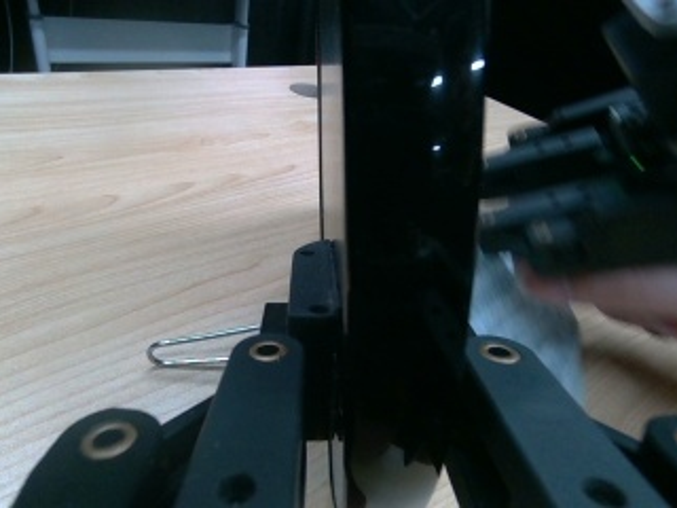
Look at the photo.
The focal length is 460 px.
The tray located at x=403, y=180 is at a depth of 2.2 inches.
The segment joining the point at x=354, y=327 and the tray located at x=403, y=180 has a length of 0.8 inches.
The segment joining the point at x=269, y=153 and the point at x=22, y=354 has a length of 9.1 inches.
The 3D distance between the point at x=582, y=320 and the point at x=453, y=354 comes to 9.4 inches.
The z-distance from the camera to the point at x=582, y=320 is 10.6 inches.
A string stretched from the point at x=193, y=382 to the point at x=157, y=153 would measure 8.1 inches.
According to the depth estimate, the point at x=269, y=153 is 14.2 inches from the camera.
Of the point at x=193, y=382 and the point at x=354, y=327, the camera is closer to the point at x=354, y=327.
